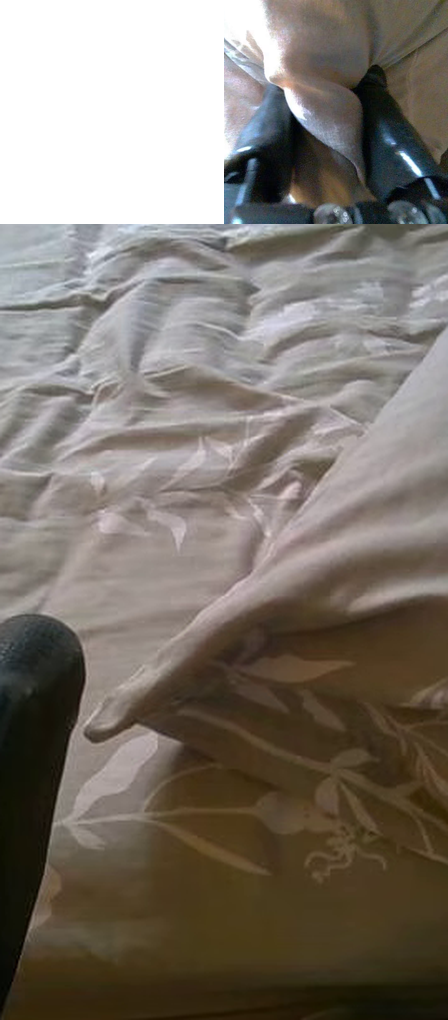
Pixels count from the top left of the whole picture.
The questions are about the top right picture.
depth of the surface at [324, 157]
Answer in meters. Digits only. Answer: 0.064
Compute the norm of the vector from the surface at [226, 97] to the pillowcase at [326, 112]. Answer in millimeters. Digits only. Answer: 57
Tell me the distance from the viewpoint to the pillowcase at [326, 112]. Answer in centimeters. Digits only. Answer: 5.6
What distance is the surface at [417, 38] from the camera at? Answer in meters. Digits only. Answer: 0.086
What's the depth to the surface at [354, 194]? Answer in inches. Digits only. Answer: 2.6
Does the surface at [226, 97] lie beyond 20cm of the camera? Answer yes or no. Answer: No
